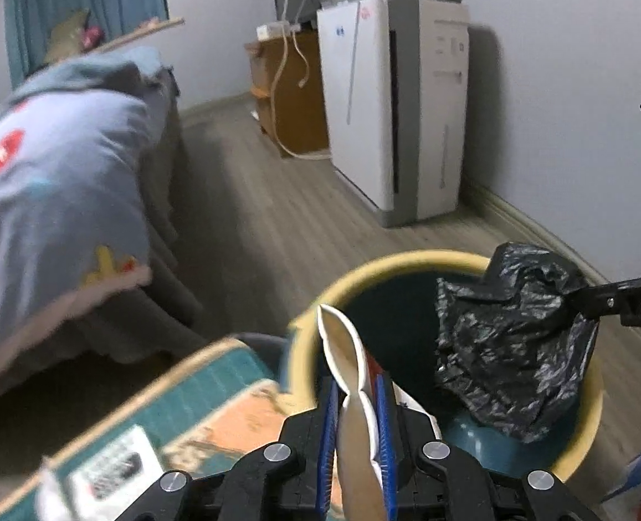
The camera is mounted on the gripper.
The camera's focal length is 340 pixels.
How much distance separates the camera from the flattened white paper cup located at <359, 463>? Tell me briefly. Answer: From the lens, the flattened white paper cup located at <359, 463> is about 3.6 in away.
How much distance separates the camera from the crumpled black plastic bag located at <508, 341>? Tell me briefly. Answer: From the lens, the crumpled black plastic bag located at <508, 341> is about 7.5 in away.
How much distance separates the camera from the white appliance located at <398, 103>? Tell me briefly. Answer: From the lens, the white appliance located at <398, 103> is about 26.1 in away.
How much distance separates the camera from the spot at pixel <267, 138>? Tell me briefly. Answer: From the lens, the spot at pixel <267, 138> is about 63.2 in away.
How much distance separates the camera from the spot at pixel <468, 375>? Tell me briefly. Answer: From the lens, the spot at pixel <468, 375> is about 8.0 in away.
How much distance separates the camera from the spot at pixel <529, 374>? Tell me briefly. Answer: From the lens, the spot at pixel <529, 374> is about 7.0 in away.
